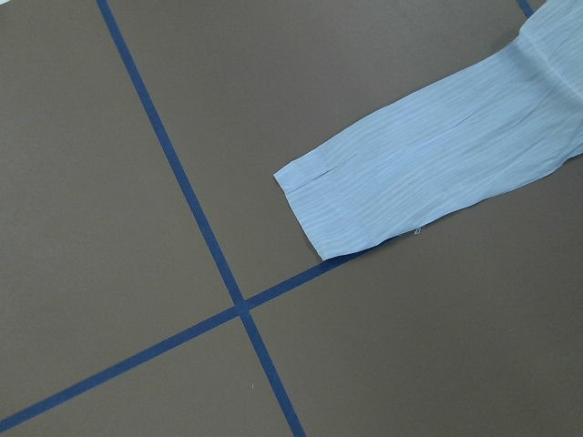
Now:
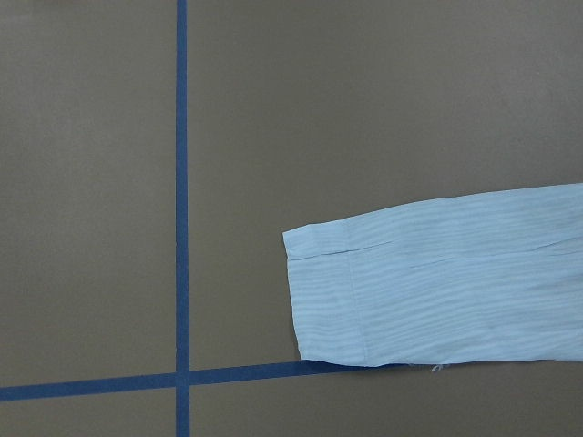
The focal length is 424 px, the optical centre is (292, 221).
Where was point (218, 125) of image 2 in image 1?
[184, 104]
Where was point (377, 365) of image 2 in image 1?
[378, 244]
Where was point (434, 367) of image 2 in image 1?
[415, 231]
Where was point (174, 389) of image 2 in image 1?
[238, 317]
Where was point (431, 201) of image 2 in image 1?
[375, 112]
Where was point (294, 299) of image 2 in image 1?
[302, 220]
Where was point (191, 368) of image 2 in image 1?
[245, 297]
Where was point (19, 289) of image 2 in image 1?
[77, 294]
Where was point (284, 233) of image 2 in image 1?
[275, 174]
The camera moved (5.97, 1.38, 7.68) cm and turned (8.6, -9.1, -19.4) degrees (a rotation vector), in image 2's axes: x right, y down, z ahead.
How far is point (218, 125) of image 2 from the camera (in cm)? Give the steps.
In image 1: (184, 104)
Lens distortion: small
With the camera's turn undone = (184, 104) rotated by (-8.6, 9.1, 19.4) degrees = (287, 154)
Disparity in x = 287 - 218 = 69 px
Pixels from centre = 287 - 292 = -5 px
Depth = (focal length * move right - pixels from centre * move ahead) / disparity = (424 * 5.97 - (-5) * 7.68) / 69 = (2531.28 - (-38.4)) / 69 = 2569.68 / 69 = 37.2 cm
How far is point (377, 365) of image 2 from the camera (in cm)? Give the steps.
In image 1: (378, 244)
Lens distortion: small
With the camera's turn undone = (378, 244) rotated by (-8.6, 9.1, 19.4) degrees = (428, 352)
Disparity in x = 428 - 377 = 51 px
Pixels from centre = 428 - 292 = 136 px
Depth = (focal length * move right - pixels from centre * move ahead) / disparity = (424 * 5.97 - 136 * 7.68) / 51 = (2531.28 - 1044.48) / 51 = 1486.8 / 51 = 29.2 cm
